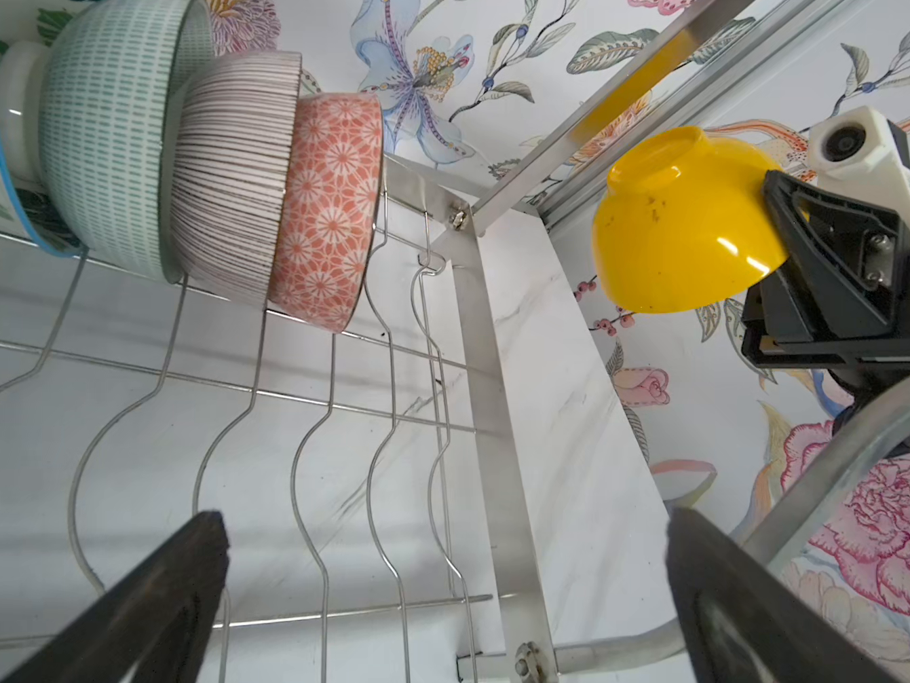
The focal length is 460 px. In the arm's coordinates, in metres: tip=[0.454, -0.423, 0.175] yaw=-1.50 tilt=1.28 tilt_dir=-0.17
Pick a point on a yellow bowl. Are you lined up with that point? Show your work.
Yellow bowl: at (670, 227)
Going straight down, the gripper lands at: (191, 633)
Gap right in the image ≈ 0.121 m
Gap up in the image ≈ 0.147 m
Image right, in the arm's axes = (cos(yaw), sin(yaw)) = (cos(-1.50), sin(-1.50)) = (0.071, -0.997)
Image up, in the arm's axes = (-sin(yaw), cos(yaw)) = (0.997, 0.071)
Move = gap right * image right + gap up * image up = 0.121 * (0.071, -0.997) + 0.147 * (0.997, 0.071) = (0.155, -0.110) m
Goal = tip + move = (0.454, -0.423) + (0.155, -0.110) = (0.609, -0.533) m
Distance to move = sqrt(0.155^2 + (-0.110)^2) = 0.190 m
Lined up (within 0.02 m)? 0.190 >= 0.02, so no
